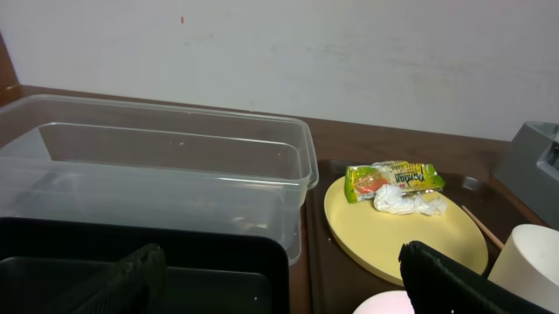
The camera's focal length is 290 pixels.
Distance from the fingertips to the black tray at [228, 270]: twenty centimetres.
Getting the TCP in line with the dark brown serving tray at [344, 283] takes six centimetres right and sixteen centimetres down.
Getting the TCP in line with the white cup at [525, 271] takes nineteen centimetres right and ten centimetres down.
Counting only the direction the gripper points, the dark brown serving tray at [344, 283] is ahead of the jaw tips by twelve centimetres.
